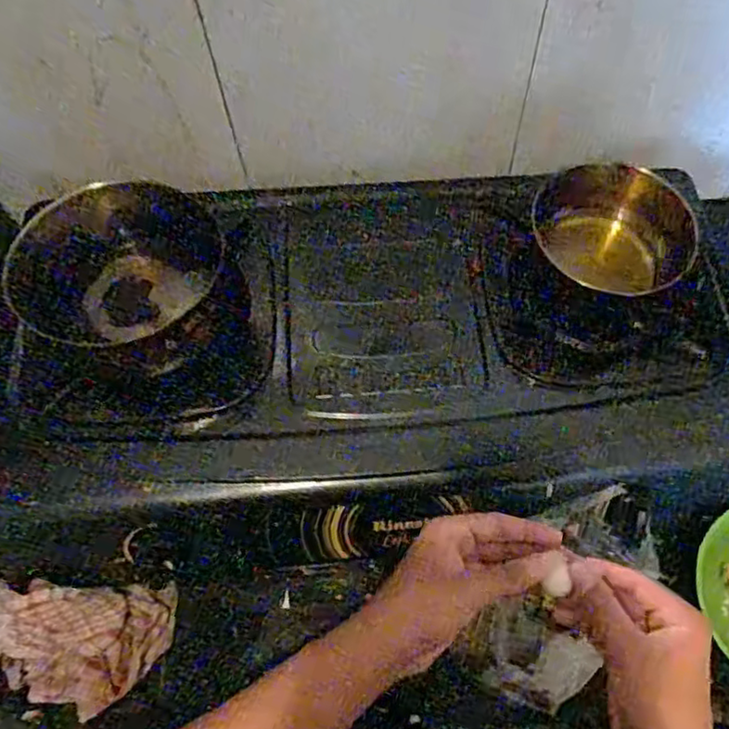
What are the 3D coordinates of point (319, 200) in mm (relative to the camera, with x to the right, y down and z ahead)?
(-42, -159, 656)

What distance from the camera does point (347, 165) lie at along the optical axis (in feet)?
2.409

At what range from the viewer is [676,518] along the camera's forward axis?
0.552 metres

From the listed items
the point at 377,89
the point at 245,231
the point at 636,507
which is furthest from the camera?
the point at 377,89

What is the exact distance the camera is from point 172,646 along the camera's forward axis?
1.955 ft

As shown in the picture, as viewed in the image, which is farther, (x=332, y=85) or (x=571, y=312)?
(x=332, y=85)

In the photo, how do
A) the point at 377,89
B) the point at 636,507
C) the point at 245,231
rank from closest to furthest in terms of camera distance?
the point at 636,507 < the point at 245,231 < the point at 377,89

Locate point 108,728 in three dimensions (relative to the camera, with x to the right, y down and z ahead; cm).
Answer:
(-22.5, 32.2, 57.3)

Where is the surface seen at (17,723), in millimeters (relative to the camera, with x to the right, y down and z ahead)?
(-299, 311, 568)

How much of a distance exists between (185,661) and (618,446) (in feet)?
1.460

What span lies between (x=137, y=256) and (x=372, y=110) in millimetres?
298

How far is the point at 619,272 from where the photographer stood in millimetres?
595

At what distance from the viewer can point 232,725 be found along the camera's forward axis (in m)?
0.417

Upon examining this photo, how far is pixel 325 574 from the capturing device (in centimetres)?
60.9

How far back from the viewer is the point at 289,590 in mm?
613

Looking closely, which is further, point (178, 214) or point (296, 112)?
point (296, 112)

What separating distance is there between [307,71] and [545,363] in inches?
14.37

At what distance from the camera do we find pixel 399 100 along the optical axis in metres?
0.707

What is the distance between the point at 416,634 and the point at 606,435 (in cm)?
25.6

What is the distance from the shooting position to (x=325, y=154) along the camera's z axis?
0.715 meters

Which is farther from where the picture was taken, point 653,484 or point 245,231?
point 245,231

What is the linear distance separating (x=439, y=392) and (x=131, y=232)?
294 mm

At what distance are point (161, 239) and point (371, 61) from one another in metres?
0.283
